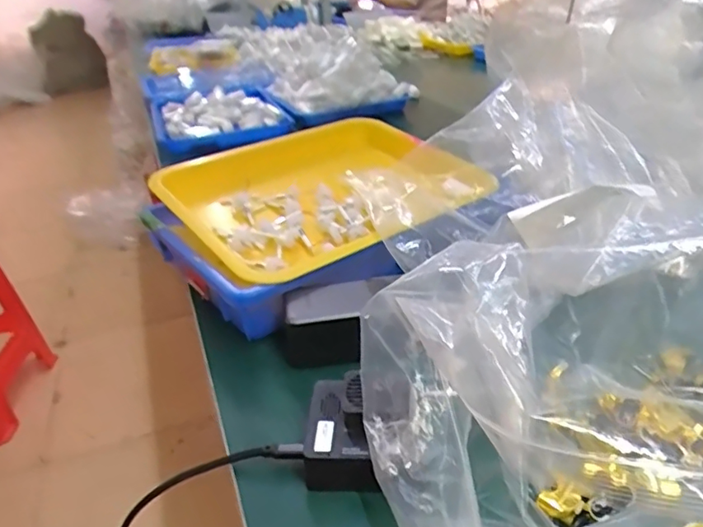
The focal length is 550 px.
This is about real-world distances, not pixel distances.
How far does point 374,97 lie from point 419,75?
1.779 feet

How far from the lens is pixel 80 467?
1297mm

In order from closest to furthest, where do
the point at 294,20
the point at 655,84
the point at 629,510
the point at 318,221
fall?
the point at 629,510 < the point at 655,84 < the point at 318,221 < the point at 294,20

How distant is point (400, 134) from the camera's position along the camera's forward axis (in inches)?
28.90

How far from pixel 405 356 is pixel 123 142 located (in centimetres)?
250.5

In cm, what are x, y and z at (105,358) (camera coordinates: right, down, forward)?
(-72.6, 28.0, 161.6)

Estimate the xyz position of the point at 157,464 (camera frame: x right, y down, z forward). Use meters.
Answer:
(-0.467, 0.484, 1.317)

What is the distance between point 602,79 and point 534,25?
0.562 m

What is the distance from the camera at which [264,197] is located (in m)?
0.633

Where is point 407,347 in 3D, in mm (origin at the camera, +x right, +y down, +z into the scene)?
(35, 53, 346)

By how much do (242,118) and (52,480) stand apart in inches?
37.53

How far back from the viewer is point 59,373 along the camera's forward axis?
5.150 ft

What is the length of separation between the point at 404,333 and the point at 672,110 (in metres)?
0.306

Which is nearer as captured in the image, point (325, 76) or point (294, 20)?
point (325, 76)

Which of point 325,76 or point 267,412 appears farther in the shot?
point 325,76

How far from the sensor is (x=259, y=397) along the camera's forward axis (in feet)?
1.540

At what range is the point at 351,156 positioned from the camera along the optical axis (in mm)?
721

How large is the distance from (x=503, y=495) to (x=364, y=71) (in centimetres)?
93.8

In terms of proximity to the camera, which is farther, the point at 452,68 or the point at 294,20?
the point at 294,20

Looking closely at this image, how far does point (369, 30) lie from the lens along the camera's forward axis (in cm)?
168.2

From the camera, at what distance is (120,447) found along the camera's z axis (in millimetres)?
1354

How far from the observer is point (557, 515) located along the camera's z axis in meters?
0.316

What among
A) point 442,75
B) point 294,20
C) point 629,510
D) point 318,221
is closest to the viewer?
point 629,510
